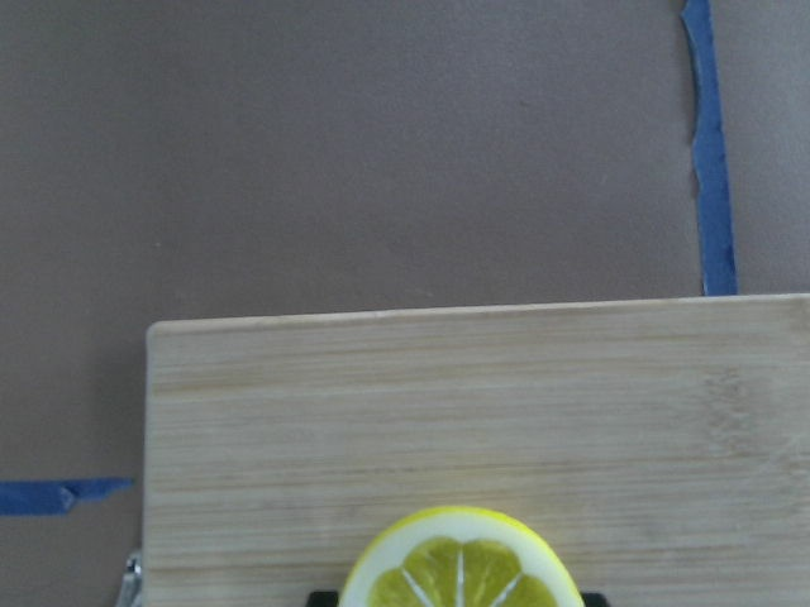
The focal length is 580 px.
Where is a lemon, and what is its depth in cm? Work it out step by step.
Position in the image: (453, 555)
Opposite edges: (361, 557), (556, 557)
Size in pixels = 556 - 361 = 195 px
Actual size: about 4.5 cm
Depth = focal length * actual size / size in pixels = 580 * 4.5 / 195 = 13.4 cm
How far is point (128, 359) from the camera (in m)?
0.178
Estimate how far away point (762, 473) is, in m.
0.153
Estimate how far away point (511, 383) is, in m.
0.157
